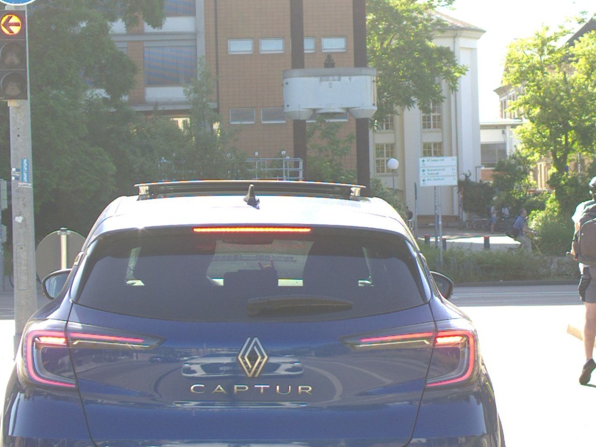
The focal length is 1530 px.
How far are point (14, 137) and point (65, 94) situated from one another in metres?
2.74

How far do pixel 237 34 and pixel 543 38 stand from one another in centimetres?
1581

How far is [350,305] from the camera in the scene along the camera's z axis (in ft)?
16.4

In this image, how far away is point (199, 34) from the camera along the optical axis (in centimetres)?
7949

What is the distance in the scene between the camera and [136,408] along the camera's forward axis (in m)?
4.90

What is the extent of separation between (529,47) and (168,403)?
248 ft

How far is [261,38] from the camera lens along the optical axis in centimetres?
7962

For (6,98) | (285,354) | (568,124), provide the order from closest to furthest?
(285,354)
(6,98)
(568,124)

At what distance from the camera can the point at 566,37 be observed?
7069 centimetres

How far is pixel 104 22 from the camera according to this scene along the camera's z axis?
5440 cm

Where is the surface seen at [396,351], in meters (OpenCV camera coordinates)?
(0.32, 0.41, 4.99)

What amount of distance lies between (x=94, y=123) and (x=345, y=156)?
16629 millimetres

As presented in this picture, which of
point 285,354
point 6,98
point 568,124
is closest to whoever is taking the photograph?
point 285,354

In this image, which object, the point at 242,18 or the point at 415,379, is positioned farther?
the point at 242,18

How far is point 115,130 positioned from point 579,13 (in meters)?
23.4

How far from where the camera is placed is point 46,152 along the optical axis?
61359 mm

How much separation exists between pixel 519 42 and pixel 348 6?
9101mm

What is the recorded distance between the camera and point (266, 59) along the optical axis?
79483 millimetres

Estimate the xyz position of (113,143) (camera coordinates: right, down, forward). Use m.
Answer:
(-7.43, -3.20, 61.45)

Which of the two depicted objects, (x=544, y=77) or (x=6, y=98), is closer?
(x=6, y=98)

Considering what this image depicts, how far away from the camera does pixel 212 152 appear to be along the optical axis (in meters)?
41.2

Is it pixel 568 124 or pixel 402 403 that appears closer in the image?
pixel 402 403

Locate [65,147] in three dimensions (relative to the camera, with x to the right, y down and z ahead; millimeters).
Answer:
(-8555, -2780, 56180)
